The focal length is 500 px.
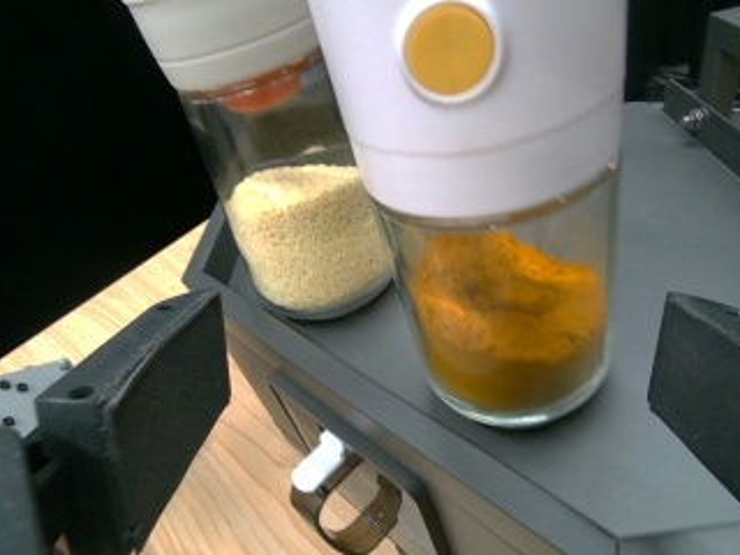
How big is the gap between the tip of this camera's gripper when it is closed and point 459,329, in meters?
0.022

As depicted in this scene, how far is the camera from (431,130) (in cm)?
9.8

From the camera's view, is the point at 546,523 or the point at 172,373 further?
the point at 546,523

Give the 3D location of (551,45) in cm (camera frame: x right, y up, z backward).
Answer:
(3.2, 4.1, -8.8)

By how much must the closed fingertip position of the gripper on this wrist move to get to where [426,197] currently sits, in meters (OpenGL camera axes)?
(-0.002, 0.024, 0.004)

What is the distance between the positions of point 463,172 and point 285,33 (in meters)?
0.087

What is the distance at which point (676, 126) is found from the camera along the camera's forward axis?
25.8 centimetres

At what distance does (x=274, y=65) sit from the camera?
15.8 centimetres

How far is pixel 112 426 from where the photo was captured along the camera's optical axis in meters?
0.063

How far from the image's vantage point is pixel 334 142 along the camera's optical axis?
0.179 m

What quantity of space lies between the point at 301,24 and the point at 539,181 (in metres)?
0.096

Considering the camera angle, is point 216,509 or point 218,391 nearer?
point 218,391

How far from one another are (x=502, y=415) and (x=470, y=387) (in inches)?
0.53

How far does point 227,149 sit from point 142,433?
0.126 metres

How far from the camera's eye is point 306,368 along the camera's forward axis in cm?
17.0

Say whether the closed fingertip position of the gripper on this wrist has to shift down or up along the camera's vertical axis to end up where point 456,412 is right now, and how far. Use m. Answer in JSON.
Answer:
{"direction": "down", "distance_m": 0.038}

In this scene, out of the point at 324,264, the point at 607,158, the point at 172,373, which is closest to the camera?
the point at 172,373

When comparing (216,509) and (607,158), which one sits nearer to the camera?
(607,158)

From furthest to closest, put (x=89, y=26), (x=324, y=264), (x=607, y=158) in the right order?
(x=89, y=26)
(x=324, y=264)
(x=607, y=158)

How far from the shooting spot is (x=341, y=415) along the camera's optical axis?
173 mm

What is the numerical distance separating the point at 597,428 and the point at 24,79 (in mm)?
725

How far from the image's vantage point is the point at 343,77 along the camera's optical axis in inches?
4.09

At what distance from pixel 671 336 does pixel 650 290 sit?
11.1 cm

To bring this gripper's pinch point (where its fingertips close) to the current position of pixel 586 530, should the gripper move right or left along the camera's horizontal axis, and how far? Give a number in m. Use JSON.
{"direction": "right", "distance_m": 0.033}

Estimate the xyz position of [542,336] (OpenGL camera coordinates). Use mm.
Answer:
(44, -15, -126)

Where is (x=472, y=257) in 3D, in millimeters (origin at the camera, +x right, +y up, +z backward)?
(24, 5, -115)

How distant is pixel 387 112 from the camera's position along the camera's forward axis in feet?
0.329
